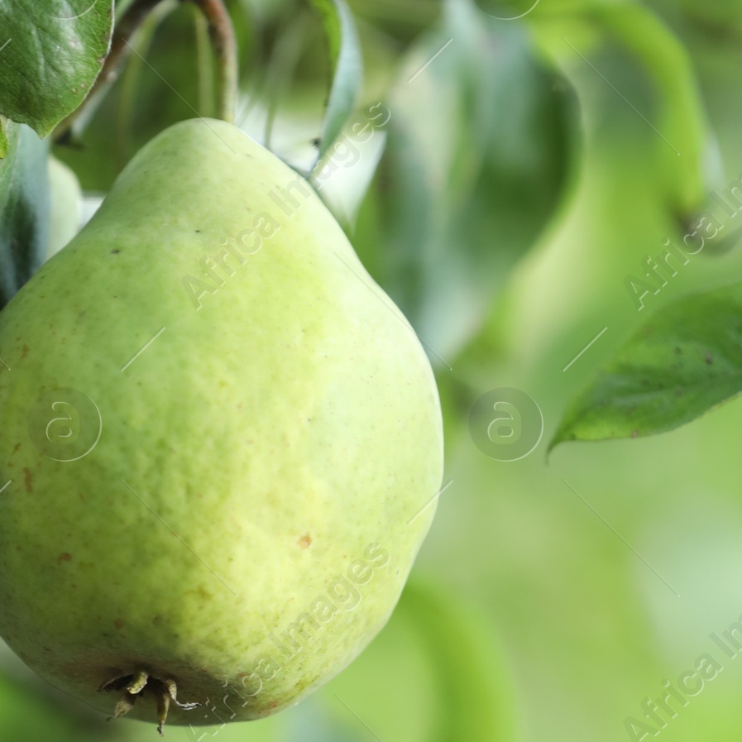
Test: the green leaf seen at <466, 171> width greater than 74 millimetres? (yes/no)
No
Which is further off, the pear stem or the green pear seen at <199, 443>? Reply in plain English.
The pear stem is more distant.
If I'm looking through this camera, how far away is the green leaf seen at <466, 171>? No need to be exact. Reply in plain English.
Looks like 435 millimetres.
